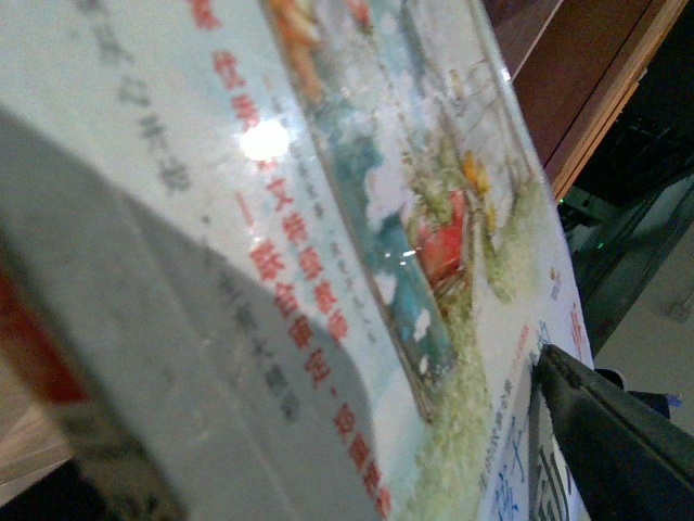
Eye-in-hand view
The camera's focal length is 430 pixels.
(1) Is it more than 63mm from the camera to the spot at (x=444, y=258)? (Y/N)
Solution: Y
(2) Checking: how far is the spot at (x=470, y=303) from my camera right now in millimeters? Roughly is fine. Use a full sentence.
Solution: As far as I can tell, the spot at (x=470, y=303) is 84mm from the camera.
(3) Estimate depth: the thin paperback at (x=326, y=217). Give it in millimeters. Roughly is fine. Use a full sentence.
Solution: The range from the camera to the thin paperback at (x=326, y=217) is 62mm.
